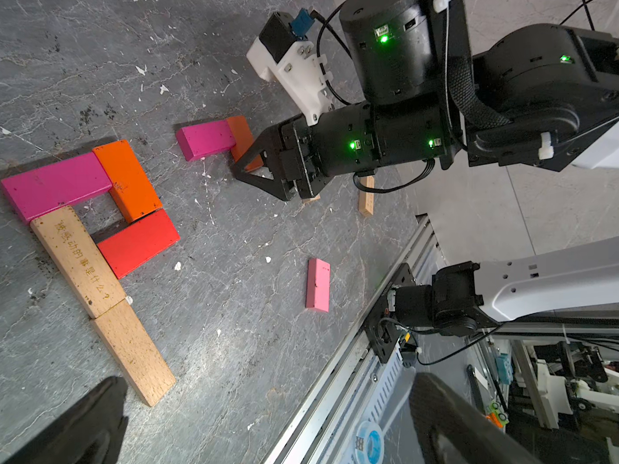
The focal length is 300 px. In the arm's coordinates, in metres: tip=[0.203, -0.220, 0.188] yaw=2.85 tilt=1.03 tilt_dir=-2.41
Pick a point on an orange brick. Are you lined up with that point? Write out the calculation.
Orange brick: at (127, 181)
Where the gripper would land if lowered straight down: (116, 369)
Gap right in the image ≈ -0.019 m, after correcting for the viewing angle (in raw pixels, the point is right of the landing spot)
Gap up in the image ≈ 0.131 m
Image right, in the arm's axes = (cos(yaw), sin(yaw)) = (cos(2.85), sin(2.85)) = (-0.958, 0.287)
Image up, in the arm's axes = (-sin(yaw), cos(yaw)) = (-0.287, -0.958)
Move = gap right × image right + gap up × image up = -0.019 × (-0.958, 0.287) + 0.131 × (-0.287, -0.958) = (-0.019, -0.131) m
New position = tip + move = (0.203, -0.220) + (-0.019, -0.131) = (0.184, -0.351) m
Length of the move = √((-0.019)² + (-0.131)²) = 0.132 m
Lined up (within 0.02 m)? 0.132 ≥ 0.02, so no
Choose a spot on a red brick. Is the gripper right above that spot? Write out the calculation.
Red brick: at (139, 243)
Where the gripper would land if lowered straight down: (116, 369)
Gap right in the image ≈ -0.002 m
Gap up in the image ≈ 0.086 m
Image right, in the arm's axes = (cos(yaw), sin(yaw)) = (cos(2.85), sin(2.85)) = (-0.958, 0.287)
Image up, in the arm's axes = (-sin(yaw), cos(yaw)) = (-0.287, -0.958)
Move = gap right × image right + gap up × image up = -0.002 × (-0.958, 0.287) + 0.086 × (-0.287, -0.958) = (-0.023, -0.083) m
New position = tip + move = (0.203, -0.220) + (-0.023, -0.083) = (0.180, -0.303) m
Length of the move = √((-0.023)² + (-0.083)²) = 0.086 m
Lined up (within 0.02 m)? 0.086 ≥ 0.02, so no
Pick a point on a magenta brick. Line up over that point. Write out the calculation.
Magenta brick: at (57, 185)
Where the gripper would land if lowered straight down: (116, 369)
Gap right in the image ≈ -0.062 m
Gap up in the image ≈ 0.112 m
Image right, in the arm's axes = (cos(yaw), sin(yaw)) = (cos(2.85), sin(2.85)) = (-0.958, 0.287)
Image up, in the arm's axes = (-sin(yaw), cos(yaw)) = (-0.287, -0.958)
Move = gap right × image right + gap up × image up = -0.062 × (-0.958, 0.287) + 0.112 × (-0.287, -0.958) = (0.027, -0.125) m
New position = tip + move = (0.203, -0.220) + (0.027, -0.125) = (0.230, -0.345) m
Length of the move = √(0.027² + (-0.125)²) = 0.128 m
Lined up to begin with (within 0.02 m)? 0.128 ≥ 0.02, so no
